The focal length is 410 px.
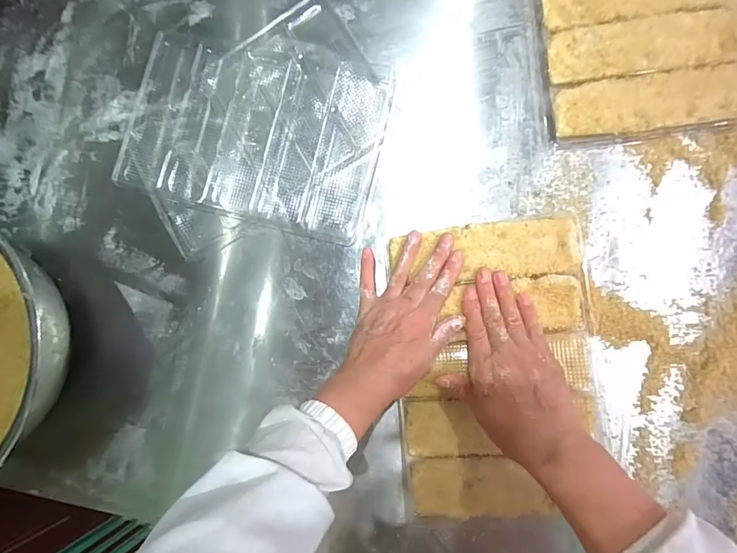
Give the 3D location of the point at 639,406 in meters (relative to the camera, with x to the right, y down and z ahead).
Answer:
(0.276, 0.132, 0.414)

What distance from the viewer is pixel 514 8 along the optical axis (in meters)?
0.475

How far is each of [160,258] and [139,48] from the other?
11.38 inches

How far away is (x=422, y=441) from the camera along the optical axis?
0.434 meters

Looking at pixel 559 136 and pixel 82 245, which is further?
pixel 82 245

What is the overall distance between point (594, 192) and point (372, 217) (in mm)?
243

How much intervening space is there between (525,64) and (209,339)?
0.490 meters

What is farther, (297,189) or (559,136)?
(297,189)

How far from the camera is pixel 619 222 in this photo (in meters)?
0.434

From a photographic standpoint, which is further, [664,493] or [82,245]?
[82,245]

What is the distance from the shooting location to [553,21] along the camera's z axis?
443 millimetres

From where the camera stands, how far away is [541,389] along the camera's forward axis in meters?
0.356

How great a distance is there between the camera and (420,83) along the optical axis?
47.7 centimetres

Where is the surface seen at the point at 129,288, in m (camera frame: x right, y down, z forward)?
(-0.304, 0.015, 0.517)

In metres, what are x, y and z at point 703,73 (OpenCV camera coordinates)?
(0.339, -0.205, 0.411)

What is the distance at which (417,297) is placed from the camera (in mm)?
419

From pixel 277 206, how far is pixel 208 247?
99 mm

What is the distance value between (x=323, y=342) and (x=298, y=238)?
0.126 m

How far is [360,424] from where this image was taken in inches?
14.47

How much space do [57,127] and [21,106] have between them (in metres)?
0.071

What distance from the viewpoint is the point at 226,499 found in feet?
0.899
